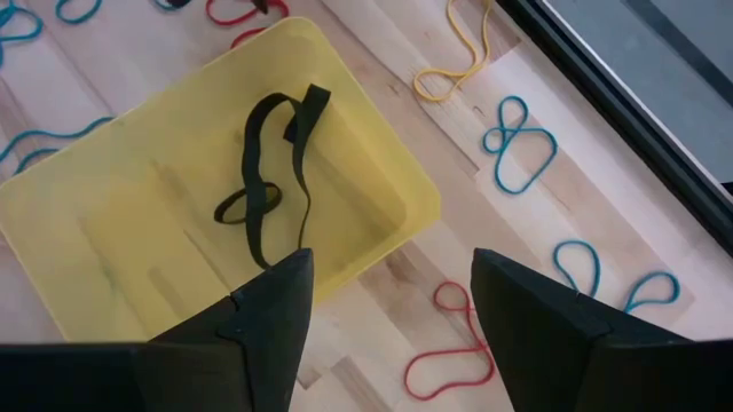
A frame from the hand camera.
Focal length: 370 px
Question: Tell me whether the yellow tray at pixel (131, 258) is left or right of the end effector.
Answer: Relative to the gripper, the yellow tray at pixel (131, 258) is on the left.

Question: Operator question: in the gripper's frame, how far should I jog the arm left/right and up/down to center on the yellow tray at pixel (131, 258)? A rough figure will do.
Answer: The alignment correction needed for the yellow tray at pixel (131, 258) in the gripper frame is 20 cm left and 9 cm down.

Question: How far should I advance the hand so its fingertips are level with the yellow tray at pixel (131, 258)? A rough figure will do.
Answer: The remaining forward travel before the fingers are even with the yellow tray at pixel (131, 258) is 17 cm.

